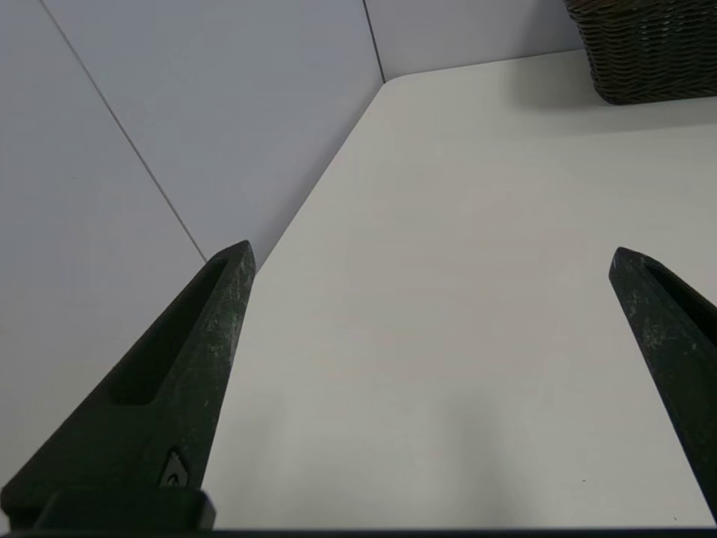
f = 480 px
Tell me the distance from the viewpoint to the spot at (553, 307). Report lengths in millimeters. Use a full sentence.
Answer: Relative to the camera, the spot at (553, 307) sits at a depth of 263 millimeters.
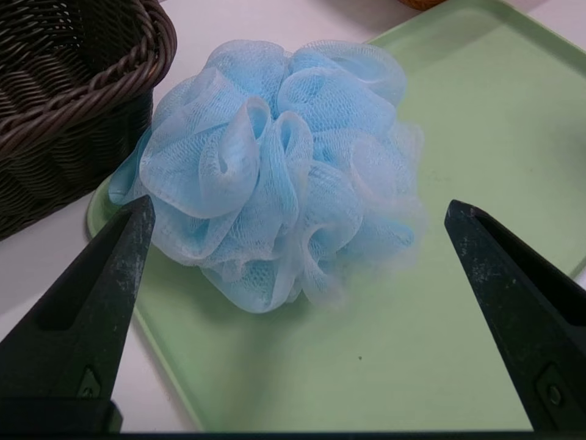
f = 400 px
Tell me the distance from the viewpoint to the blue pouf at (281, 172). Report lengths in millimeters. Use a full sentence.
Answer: Relative to the camera, the blue pouf at (281, 172) sits at a depth of 144 millimeters.
